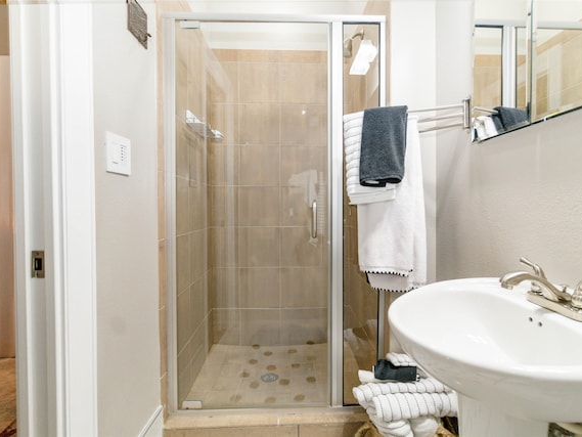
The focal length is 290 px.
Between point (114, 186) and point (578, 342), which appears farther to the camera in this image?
point (114, 186)

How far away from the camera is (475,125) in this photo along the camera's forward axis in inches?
40.7

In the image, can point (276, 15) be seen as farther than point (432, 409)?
Yes

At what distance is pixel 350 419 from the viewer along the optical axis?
1.26 metres

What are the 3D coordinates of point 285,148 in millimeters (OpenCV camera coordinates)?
(-23, -359, 1489)

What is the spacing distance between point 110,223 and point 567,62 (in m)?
1.34

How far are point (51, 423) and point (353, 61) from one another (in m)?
1.67

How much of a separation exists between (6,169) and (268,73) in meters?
1.25

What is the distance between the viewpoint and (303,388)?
54.7 inches

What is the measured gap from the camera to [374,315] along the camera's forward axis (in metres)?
1.36

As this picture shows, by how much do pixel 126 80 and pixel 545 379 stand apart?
4.34 feet

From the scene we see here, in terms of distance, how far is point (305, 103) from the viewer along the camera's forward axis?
1454 millimetres

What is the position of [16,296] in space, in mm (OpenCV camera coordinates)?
(-704, 200, 769)

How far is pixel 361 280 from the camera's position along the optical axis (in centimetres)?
137

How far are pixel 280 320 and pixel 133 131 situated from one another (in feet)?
3.69

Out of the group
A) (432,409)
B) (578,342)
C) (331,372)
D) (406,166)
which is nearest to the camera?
(578,342)

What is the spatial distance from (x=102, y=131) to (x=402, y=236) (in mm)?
1086

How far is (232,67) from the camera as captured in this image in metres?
1.49

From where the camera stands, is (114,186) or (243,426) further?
(243,426)

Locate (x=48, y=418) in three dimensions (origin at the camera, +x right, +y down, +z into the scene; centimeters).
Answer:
(-64, 53, 79)

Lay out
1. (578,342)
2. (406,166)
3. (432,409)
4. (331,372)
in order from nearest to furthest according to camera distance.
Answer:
(578,342) < (432,409) < (406,166) < (331,372)

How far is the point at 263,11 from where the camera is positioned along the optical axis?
1711 millimetres

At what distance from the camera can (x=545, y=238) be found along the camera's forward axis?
0.75 meters
